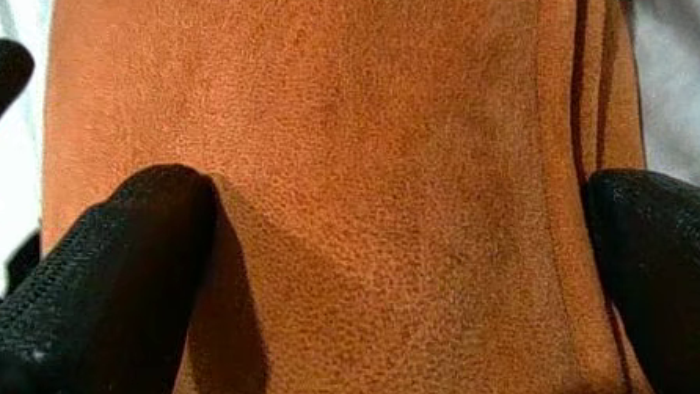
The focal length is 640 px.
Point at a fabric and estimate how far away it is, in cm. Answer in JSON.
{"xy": [336, 2], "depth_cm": 10.7}
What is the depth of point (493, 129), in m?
0.099
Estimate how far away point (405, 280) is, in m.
0.090
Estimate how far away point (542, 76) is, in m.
0.103
